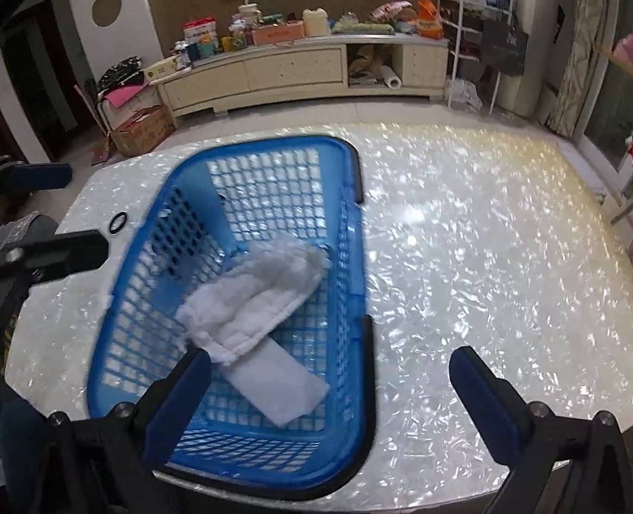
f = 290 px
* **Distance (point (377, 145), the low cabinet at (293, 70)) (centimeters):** 127
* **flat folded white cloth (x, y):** (283, 384)
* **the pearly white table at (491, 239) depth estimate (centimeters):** 32
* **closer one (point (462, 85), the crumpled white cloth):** crumpled white cloth
